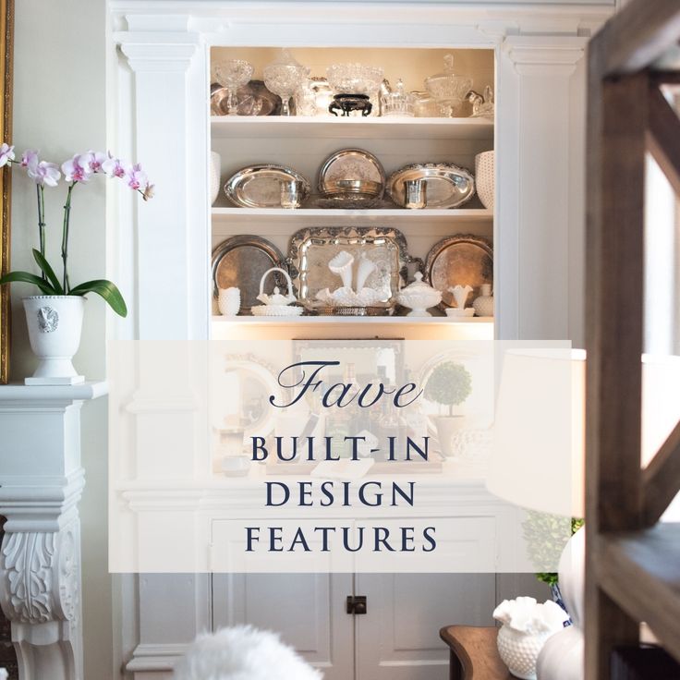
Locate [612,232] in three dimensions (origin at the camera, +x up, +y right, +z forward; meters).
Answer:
(0.06, 0.14, 0.39)

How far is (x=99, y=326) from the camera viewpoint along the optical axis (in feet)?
7.39

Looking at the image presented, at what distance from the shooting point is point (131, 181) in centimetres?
210

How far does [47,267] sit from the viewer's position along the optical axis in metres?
2.10

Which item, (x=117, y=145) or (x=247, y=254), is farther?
(x=247, y=254)

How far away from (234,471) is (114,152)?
110 centimetres

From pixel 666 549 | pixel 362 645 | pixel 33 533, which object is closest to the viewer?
pixel 666 549

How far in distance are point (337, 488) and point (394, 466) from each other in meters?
0.23

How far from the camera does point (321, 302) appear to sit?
105 inches

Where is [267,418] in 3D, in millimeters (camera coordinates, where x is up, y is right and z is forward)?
(-289, -266, 2684)

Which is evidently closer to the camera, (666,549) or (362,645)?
(666,549)

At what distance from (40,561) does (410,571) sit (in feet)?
3.81

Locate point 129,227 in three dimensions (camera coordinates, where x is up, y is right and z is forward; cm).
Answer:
(36, -67, 235)

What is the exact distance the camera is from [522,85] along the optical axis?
2391mm

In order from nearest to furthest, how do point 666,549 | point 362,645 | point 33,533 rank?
point 666,549 < point 33,533 < point 362,645

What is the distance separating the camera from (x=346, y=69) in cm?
259

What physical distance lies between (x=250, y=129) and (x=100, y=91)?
0.62 metres

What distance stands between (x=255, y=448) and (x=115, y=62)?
4.46 ft

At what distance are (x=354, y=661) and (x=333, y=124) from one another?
6.07 feet

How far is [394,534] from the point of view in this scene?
245 centimetres

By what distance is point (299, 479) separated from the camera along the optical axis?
2.44 metres

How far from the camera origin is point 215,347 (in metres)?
2.73

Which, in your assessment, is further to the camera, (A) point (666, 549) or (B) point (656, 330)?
(B) point (656, 330)
